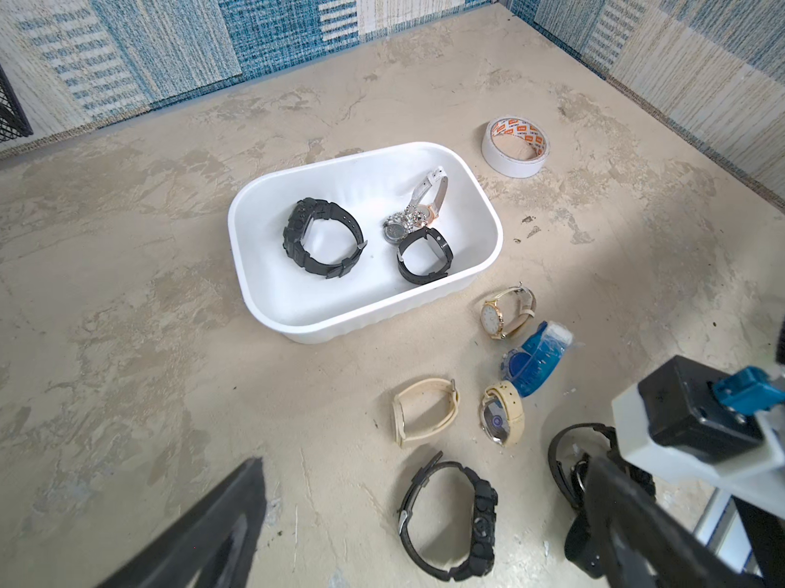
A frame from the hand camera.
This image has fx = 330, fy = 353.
What's the approach distance from the fingertips to the white storage box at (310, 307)? [inches]

9 inches

What's the approach distance from the fingertips to the black watch at (428, 233)? [inches]

11 inches

What's the approach distance from the fingertips to the black-strapped watch at (477, 566)? [inches]

2 inches

